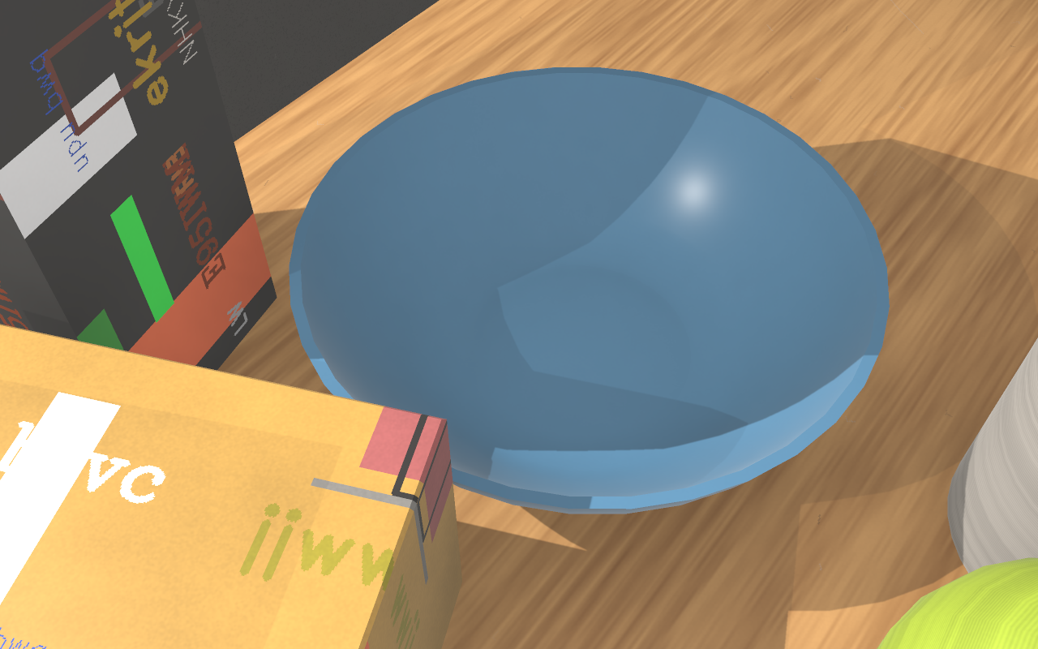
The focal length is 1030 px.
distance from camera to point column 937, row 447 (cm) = 28
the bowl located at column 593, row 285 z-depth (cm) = 32
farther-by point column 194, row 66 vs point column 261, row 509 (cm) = 6
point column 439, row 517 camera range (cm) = 22
